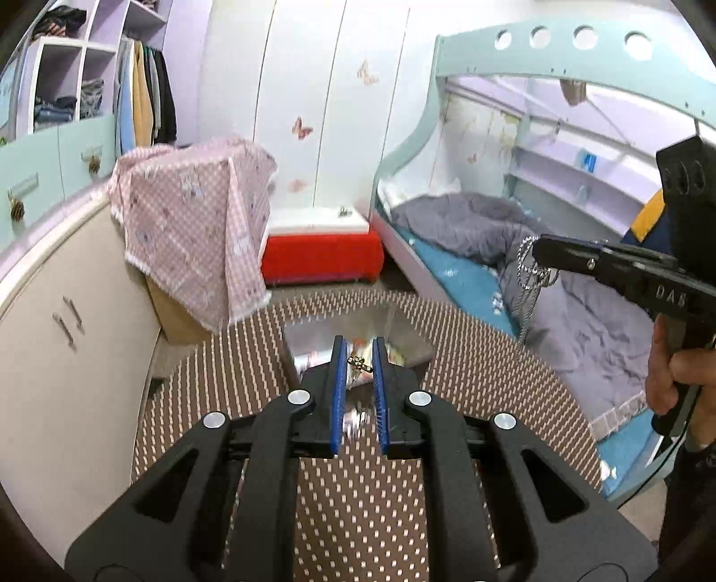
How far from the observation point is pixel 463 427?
0.06 m

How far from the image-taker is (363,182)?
1.68 metres

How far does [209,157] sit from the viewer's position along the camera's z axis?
78.4cm

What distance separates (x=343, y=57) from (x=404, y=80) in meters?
0.40

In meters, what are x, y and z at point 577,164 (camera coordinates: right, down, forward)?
(1.410, -0.732, 1.262)

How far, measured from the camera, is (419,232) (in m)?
1.36

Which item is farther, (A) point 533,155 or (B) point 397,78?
(A) point 533,155

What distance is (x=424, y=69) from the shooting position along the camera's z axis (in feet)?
4.37

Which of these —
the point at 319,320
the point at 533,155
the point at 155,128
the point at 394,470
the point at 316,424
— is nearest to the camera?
the point at 316,424

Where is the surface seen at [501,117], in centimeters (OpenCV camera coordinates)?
(106.4, -119.5, 162.6)

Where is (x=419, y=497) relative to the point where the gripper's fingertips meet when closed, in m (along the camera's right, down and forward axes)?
(0.056, 0.171, 0.063)

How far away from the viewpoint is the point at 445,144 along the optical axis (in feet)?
5.46

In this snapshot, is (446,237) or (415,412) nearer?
(415,412)

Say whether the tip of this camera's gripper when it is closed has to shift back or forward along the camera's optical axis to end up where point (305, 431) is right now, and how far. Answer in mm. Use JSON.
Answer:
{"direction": "back", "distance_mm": 63}

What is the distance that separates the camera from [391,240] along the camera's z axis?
59.55 inches

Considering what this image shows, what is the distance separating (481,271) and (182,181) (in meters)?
1.25

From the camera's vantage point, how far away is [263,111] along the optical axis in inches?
49.55

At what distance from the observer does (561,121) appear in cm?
133.6

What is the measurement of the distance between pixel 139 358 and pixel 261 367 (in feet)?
3.00

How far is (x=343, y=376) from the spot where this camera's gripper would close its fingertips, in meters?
0.04

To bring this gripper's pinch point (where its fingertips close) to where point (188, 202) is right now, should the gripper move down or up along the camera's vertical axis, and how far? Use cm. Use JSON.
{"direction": "up", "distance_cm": 28.4}

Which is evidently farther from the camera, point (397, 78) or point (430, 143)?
point (430, 143)

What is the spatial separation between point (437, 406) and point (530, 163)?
2.25 metres

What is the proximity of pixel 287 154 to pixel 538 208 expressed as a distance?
1.79 meters

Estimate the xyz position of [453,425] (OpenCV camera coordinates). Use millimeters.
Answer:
(26, 41, 65)

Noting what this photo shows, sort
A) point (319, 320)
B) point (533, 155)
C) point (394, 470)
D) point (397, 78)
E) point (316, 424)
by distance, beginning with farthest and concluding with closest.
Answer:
1. point (533, 155)
2. point (397, 78)
3. point (319, 320)
4. point (394, 470)
5. point (316, 424)

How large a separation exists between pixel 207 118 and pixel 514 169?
2175 millimetres
